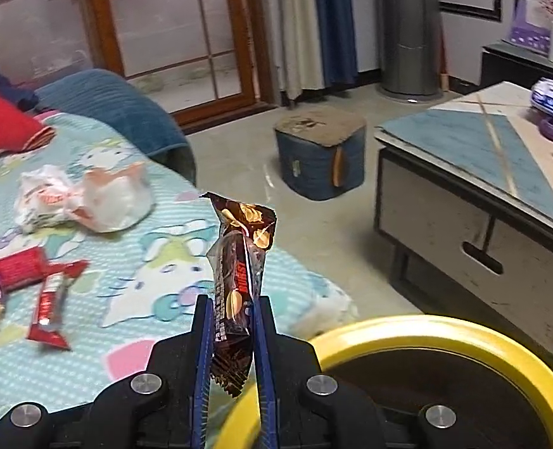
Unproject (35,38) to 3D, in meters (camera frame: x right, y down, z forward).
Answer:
(-1.140, -0.901, 1.455)

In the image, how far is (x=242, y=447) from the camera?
23.1 cm

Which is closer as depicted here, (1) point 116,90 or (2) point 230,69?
(1) point 116,90

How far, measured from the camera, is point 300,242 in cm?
121.3

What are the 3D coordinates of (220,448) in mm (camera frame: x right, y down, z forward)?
(-34, 149, 226)

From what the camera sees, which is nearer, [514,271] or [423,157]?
[514,271]

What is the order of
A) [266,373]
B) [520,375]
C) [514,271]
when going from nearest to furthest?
[266,373]
[520,375]
[514,271]

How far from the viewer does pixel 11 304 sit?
26.3cm

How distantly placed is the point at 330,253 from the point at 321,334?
0.862m

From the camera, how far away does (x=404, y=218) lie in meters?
0.851

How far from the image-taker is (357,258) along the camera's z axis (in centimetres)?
112.7

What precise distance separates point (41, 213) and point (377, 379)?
1.167 feet

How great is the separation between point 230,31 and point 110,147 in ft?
5.952

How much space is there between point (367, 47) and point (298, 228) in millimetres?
1570

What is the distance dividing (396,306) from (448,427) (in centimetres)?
95.4

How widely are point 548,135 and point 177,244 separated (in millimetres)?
867

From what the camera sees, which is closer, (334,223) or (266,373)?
(266,373)

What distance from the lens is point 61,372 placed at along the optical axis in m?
0.205

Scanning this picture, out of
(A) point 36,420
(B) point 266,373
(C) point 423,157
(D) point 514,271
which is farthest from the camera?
(C) point 423,157

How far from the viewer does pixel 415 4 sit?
1.838m

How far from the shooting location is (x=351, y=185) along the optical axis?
139.5 centimetres

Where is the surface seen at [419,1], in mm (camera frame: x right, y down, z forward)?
(842, -1233, 1826)

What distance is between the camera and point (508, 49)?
4.840ft
